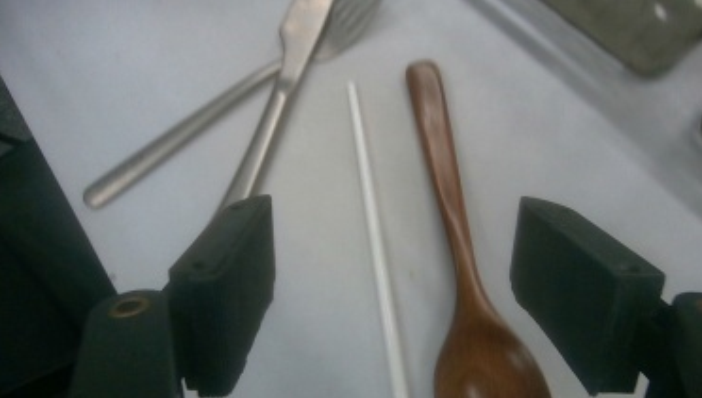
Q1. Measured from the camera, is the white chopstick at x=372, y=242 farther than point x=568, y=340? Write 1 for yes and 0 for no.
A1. 1

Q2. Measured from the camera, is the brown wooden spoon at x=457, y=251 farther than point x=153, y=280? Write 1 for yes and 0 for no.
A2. 0

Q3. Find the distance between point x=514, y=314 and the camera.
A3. The camera is separated from point x=514, y=314 by 16.6cm.

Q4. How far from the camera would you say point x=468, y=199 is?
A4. From the viewpoint of this photo, point x=468, y=199 is 18.0cm away.

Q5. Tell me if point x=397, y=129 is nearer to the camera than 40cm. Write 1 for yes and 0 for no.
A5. 1

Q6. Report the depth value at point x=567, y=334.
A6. The distance from the camera to point x=567, y=334 is 8.0cm.

